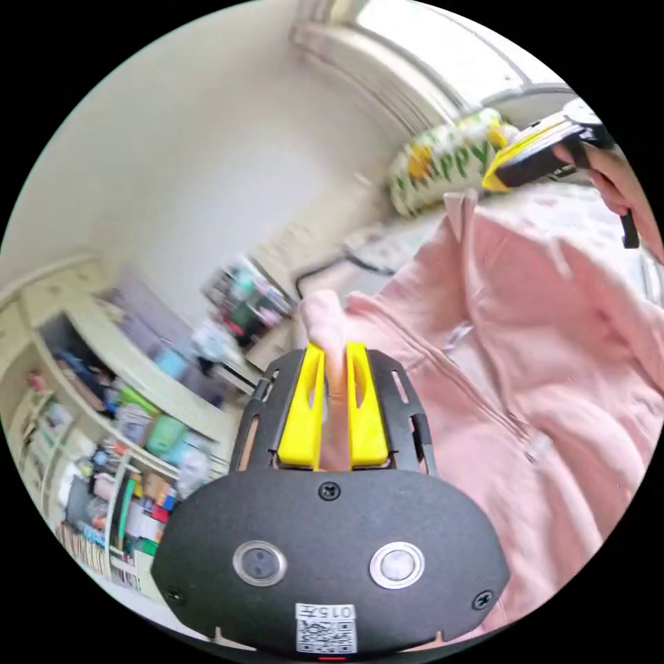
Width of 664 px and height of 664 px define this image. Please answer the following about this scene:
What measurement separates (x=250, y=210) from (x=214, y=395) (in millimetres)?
2287

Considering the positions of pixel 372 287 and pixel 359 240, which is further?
pixel 359 240

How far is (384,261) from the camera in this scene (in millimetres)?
1070

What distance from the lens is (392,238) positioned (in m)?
1.244

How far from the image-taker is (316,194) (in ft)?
5.248

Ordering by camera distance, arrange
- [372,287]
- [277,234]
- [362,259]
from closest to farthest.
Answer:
[372,287] < [362,259] < [277,234]

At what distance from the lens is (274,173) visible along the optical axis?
145.3 centimetres

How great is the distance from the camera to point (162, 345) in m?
1.749

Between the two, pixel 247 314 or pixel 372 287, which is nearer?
pixel 372 287

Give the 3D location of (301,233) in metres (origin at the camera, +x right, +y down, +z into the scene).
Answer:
(-0.319, -1.011, 1.708)

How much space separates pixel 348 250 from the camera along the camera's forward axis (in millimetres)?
1402

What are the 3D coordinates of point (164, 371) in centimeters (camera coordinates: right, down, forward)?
(-185.8, 36.4, 162.5)

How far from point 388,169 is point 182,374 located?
337.0 cm

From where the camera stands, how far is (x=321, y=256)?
177.3 centimetres

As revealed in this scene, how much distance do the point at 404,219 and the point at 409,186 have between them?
30.2cm

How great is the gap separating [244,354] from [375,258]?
4.231 ft

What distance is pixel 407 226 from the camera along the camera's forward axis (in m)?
1.221

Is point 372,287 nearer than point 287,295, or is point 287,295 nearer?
point 372,287

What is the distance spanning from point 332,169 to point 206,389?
9.797 feet

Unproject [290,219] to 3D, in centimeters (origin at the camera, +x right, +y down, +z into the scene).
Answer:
(-42.3, -115.5, 166.5)

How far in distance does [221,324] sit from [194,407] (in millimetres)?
963

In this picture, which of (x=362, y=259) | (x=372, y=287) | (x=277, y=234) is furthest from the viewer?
(x=277, y=234)

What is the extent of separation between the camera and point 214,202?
1433mm
